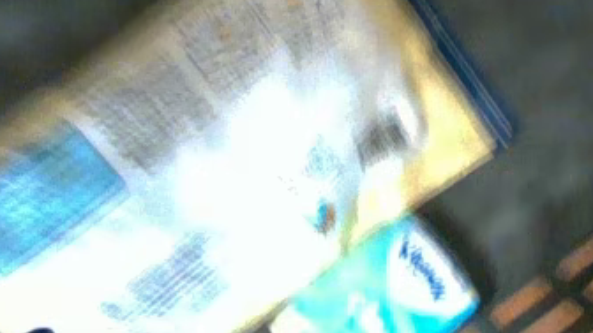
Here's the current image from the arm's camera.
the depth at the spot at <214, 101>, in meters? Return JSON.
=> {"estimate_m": 0.238}
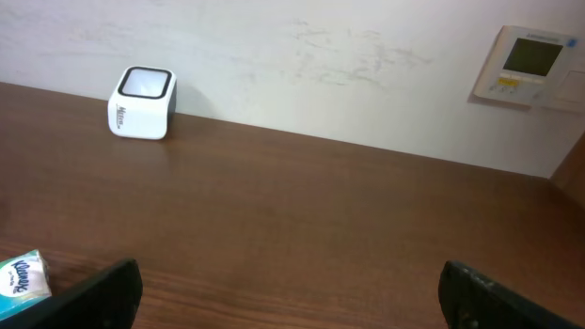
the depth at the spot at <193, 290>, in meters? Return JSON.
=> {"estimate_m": 0.276}
